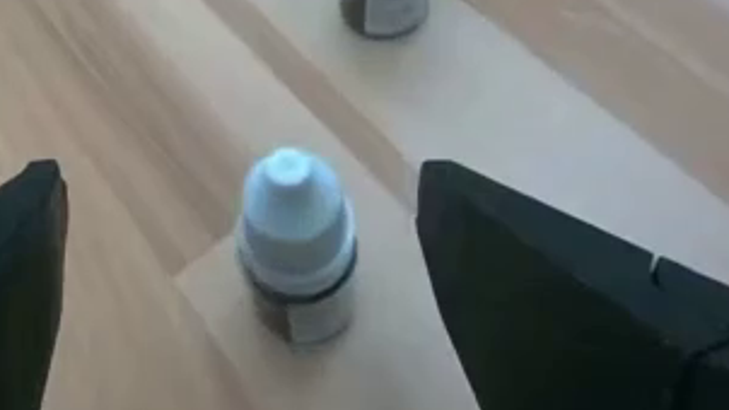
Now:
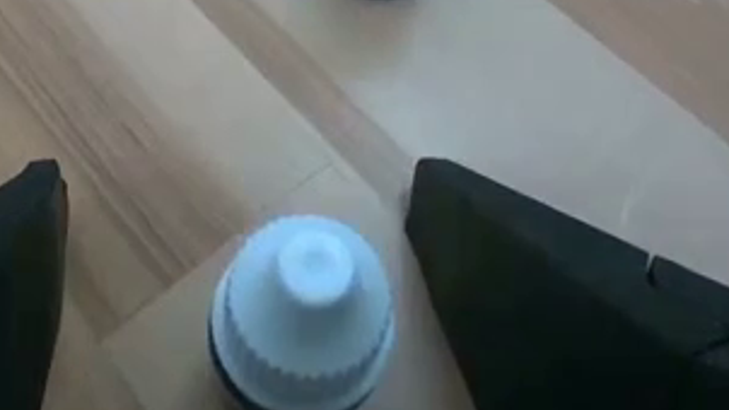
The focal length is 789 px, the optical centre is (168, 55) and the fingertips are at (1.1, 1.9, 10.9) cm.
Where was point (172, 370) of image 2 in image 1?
[223, 299]
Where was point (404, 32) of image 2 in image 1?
[401, 64]
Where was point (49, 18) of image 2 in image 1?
[136, 53]
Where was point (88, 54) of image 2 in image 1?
[163, 78]
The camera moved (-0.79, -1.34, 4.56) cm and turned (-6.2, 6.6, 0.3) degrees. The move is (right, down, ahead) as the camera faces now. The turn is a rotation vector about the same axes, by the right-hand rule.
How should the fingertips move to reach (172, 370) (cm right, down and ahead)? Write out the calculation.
Match in image 1: (223, 299)
Lens distortion: small
Corrected for the turn = (223, 299) rotated by (6.2, -6.6, -0.3) degrees = (133, 208)
Parallax in y = 208 - 370 = -162 px
Pixels from centre = 208 - 55 = 153 px
Depth = (focal length * move down - pixels from centre * move ahead) / parallax = (789 * (-1.34) - 153 * 4.56) / (-162) = (-1057.26 - 697.68) / (-162) = -1754.94 / (-162) = 10.8 cm
Right of the camera = (x - centre x) * depth / focal length = (172 - 168) * 10.8 / 789 = 0.1 cm
Down from the camera = (y - centre y) * depth / focal length = (370 - 55) * 10.8 / 789 = 4.3 cm
From the fingertips = (right, down, depth) - fingertips = (0.1, 4.3, 10.8) - (1.1, 1.9, 10.9) = (-1.0, 2.4, -0.1) cm
Between the fingers? no
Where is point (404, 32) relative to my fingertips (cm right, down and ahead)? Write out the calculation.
Match in image 1: (401, 64)
Lens distortion: small
Corrected for the turn = (401, 64) rotated by (6.2, -6.6, -0.3) degrees = (306, -22)
Parallax in x = 306 - 404 = -98 px
Pixels from centre = 306 - 168 = 138 px
Depth = (focal length * move right - pixels from centre * move ahead) / parallax = (789 * (-0.79) - 138 * 4.56) / (-98) = (-623.31 - 629.28) / (-98) = -1252.59 / (-98) = 12.8 cm
Right of the camera = (x - centre x) * depth / focal length = (404 - 168) * 12.8 / 789 = 3.8 cm
Down from the camera = (y - centre y) * depth / focal length = (32 - 55) * 12.8 / 789 = -0.4 cm
From the fingertips = (right, down, depth) - fingertips = (3.8, -0.4, 12.8) - (1.1, 1.9, 10.9) = (2.7, -2.3, 1.9) cm
Between the fingers? no
